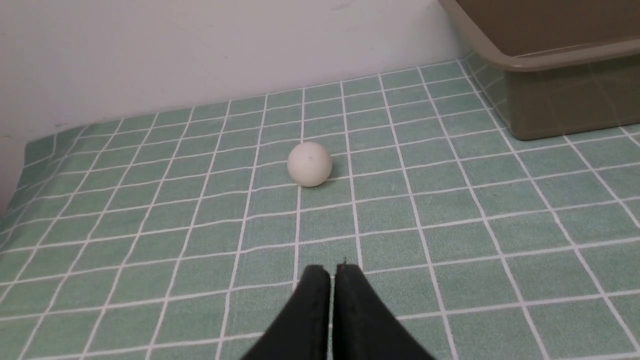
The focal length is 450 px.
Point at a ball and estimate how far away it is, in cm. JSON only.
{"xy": [309, 164], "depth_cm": 38.7}
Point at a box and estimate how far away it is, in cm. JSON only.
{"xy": [555, 60], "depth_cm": 34.0}
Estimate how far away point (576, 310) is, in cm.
27.1
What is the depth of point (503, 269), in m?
0.303
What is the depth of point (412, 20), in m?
0.537
